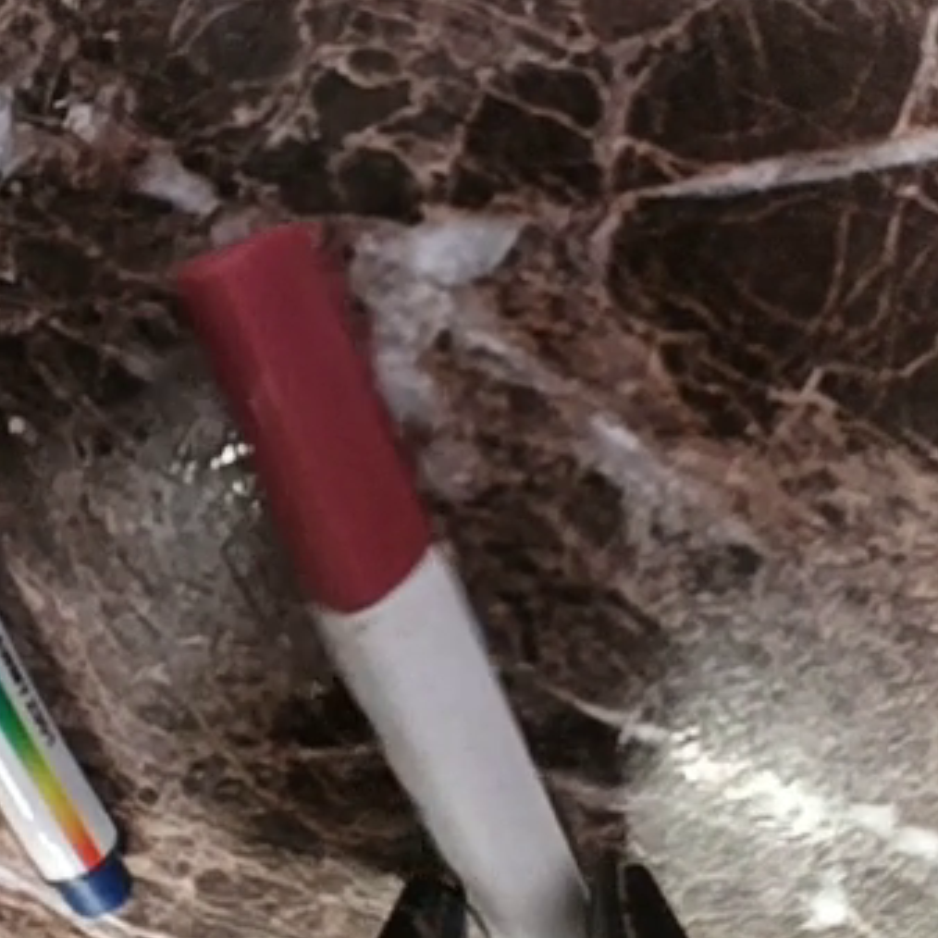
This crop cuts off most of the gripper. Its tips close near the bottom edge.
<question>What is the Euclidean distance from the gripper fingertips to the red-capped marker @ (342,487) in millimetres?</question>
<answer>Estimated at 53 mm.</answer>
